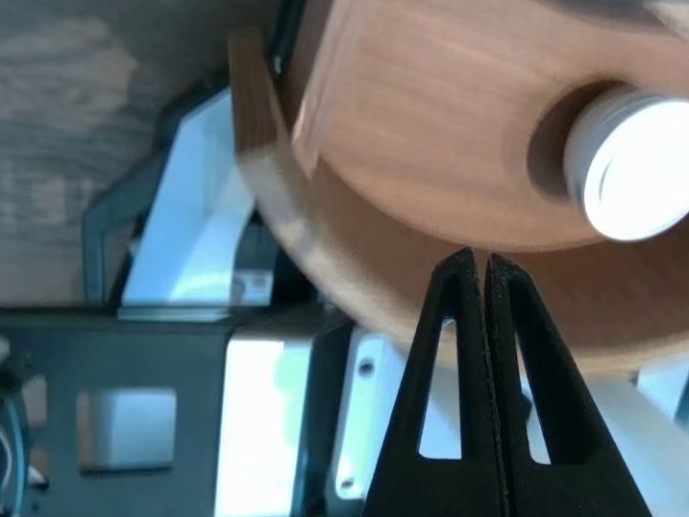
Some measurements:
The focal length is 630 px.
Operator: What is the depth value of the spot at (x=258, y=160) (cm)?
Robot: roughly 23.2 cm
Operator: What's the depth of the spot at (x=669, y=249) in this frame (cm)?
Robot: roughly 37.8 cm
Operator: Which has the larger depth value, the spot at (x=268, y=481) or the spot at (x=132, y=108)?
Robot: the spot at (x=132, y=108)
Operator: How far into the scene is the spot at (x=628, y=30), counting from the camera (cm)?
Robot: roughly 33.1 cm
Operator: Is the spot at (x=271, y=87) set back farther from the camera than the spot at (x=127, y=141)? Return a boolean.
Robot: false
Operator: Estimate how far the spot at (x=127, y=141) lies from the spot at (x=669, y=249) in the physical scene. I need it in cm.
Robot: roughly 69.3 cm
